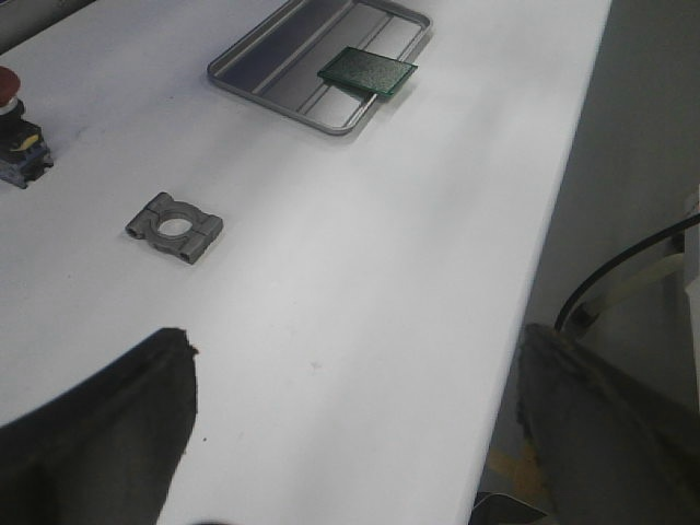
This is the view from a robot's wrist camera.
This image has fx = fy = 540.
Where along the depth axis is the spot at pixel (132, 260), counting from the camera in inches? 14.1
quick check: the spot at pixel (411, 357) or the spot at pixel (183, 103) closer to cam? spot at pixel (411, 357)
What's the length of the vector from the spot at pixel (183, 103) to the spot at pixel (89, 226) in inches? 5.7
